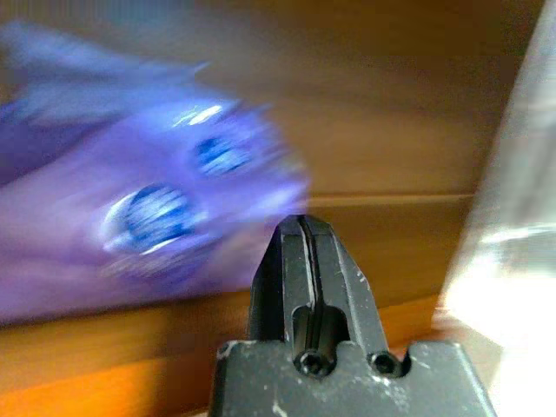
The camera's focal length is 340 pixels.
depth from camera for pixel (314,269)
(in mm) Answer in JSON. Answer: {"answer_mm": 77}
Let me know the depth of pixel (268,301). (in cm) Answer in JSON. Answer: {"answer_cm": 7.2}
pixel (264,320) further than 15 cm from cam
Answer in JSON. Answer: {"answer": false}
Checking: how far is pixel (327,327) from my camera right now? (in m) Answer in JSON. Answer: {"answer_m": 0.072}
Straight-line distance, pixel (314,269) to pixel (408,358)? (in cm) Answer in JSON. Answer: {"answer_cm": 2.6}
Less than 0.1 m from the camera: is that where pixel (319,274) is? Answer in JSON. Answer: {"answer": true}
